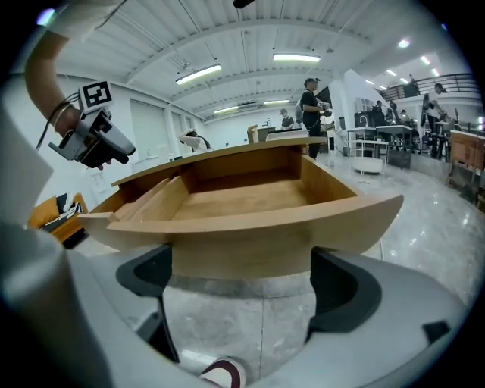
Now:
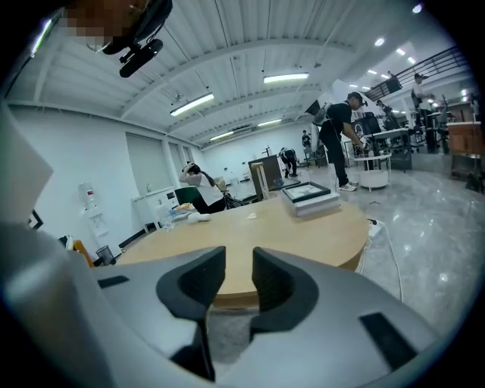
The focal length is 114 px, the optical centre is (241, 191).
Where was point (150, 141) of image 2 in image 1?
[153, 109]
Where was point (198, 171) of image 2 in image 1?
[197, 136]
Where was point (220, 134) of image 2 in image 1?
[224, 108]
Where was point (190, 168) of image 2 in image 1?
[189, 133]
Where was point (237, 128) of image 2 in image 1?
[243, 103]
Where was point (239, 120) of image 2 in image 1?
[246, 95]
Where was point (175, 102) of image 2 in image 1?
[181, 71]
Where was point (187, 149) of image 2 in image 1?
[190, 120]
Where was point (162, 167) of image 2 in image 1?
[163, 135]
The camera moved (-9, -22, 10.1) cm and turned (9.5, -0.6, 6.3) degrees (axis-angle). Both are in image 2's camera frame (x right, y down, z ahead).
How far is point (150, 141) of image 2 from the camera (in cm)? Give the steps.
Match in image 1: (153, 109)
Lens distortion: too large to triangulate
Depth ≈ 300.6 cm
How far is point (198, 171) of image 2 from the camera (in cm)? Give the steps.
Match in image 1: (197, 136)
Lens distortion: too large to triangulate
Depth ≈ 171.2 cm
